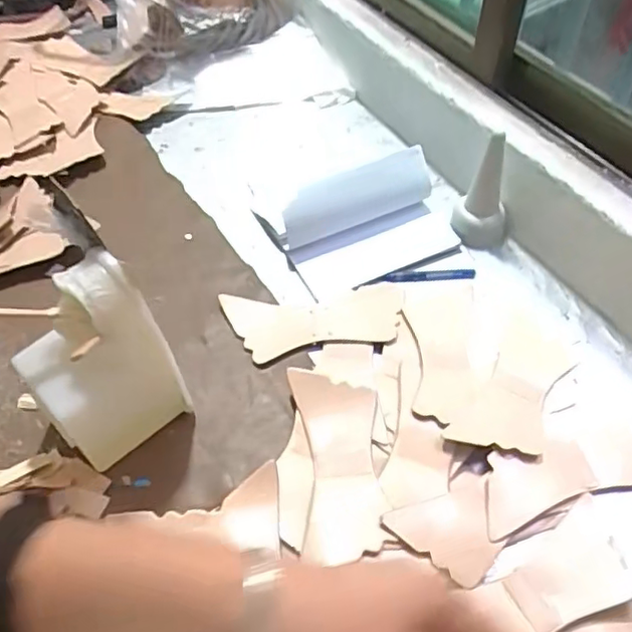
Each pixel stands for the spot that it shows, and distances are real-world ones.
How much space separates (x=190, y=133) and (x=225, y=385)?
0.485m

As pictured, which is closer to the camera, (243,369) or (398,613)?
(398,613)

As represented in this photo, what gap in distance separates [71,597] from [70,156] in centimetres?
80.8

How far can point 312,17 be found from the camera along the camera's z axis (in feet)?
3.326

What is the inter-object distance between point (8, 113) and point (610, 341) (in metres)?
0.954

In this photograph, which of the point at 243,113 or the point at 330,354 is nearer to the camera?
the point at 330,354

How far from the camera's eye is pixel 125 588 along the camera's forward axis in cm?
25.7

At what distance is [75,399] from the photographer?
0.563 metres

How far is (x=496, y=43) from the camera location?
797 mm

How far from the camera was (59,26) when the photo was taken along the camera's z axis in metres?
1.133

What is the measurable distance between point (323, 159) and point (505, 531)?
603 mm

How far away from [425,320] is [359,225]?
0.527ft

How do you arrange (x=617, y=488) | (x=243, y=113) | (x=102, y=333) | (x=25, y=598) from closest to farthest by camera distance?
(x=25, y=598), (x=102, y=333), (x=617, y=488), (x=243, y=113)

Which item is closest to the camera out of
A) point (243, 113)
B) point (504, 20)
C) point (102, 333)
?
point (102, 333)

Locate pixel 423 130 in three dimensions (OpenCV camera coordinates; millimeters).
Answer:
(174, -301, 1020)

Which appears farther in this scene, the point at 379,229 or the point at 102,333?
the point at 379,229

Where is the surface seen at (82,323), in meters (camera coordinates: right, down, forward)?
(-0.211, 0.006, 0.566)

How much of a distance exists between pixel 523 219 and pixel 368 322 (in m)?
0.251

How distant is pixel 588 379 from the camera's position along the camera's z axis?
0.692 meters

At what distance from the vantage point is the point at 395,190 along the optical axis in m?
0.804

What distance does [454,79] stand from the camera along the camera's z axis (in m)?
0.868

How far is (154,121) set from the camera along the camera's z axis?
3.262 feet

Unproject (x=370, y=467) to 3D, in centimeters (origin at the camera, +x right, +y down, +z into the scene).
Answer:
(5.3, 14.9, 61.4)
